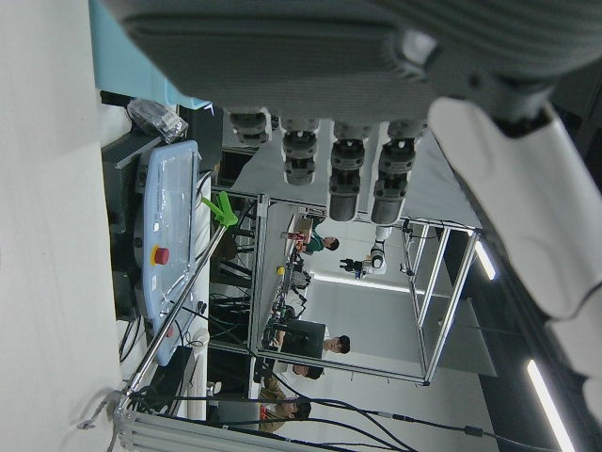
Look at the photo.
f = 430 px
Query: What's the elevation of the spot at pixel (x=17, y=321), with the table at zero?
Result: Its height is 0 mm.
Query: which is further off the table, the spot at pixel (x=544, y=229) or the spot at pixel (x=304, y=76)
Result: The spot at pixel (x=544, y=229) is higher.
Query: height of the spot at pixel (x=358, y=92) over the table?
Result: Its height is 320 mm.
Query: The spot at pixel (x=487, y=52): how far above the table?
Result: It's 339 mm up.
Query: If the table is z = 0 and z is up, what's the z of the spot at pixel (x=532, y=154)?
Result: Its height is 352 mm.
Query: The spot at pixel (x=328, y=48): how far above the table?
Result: It's 313 mm up.
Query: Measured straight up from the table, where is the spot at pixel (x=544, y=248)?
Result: It's 360 mm up.
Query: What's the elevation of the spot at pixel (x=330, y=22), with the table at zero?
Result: Its height is 313 mm.
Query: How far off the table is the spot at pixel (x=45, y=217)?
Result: Its height is 0 mm.
